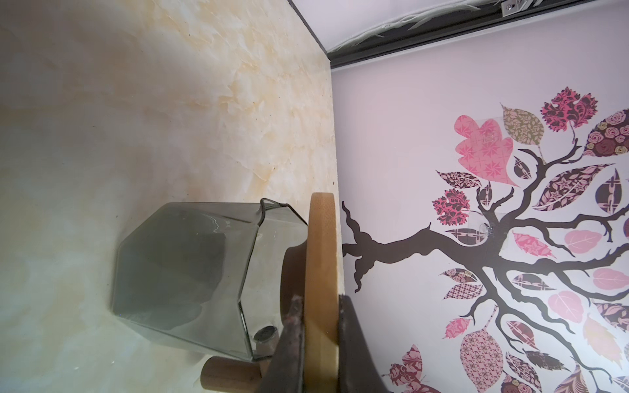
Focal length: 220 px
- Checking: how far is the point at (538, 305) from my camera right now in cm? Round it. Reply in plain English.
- The z-distance from the camera to the point at (538, 305) is 49 cm.
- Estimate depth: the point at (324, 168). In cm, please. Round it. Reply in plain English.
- The estimated depth of the point at (324, 168) from the camera is 48 cm.
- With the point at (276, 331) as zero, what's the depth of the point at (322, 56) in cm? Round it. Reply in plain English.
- Relative to the point at (276, 331), the point at (322, 56) is further back by 39 cm.
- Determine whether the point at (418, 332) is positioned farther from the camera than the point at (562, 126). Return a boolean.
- true
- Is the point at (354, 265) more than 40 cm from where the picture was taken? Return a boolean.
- true
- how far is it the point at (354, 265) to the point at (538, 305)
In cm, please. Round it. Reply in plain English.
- The direct distance between the point at (354, 265) and the point at (538, 305) works out to 42 cm.
